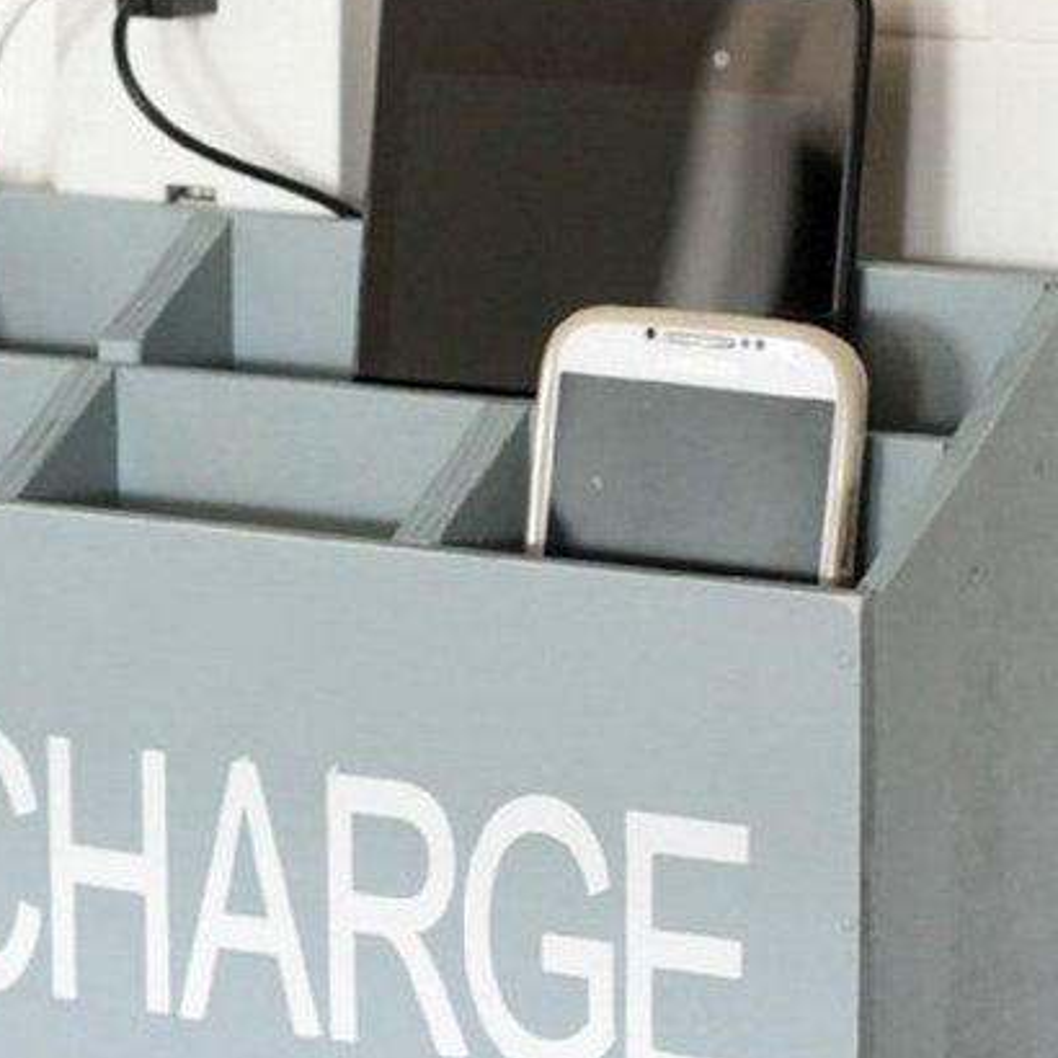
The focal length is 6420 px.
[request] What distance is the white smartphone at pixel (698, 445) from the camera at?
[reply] 140.5 centimeters
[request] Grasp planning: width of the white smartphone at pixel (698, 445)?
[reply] 7.1 centimeters
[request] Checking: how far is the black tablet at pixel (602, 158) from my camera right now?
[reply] 149.4 centimeters
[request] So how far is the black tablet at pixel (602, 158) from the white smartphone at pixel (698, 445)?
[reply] 11.5 centimeters
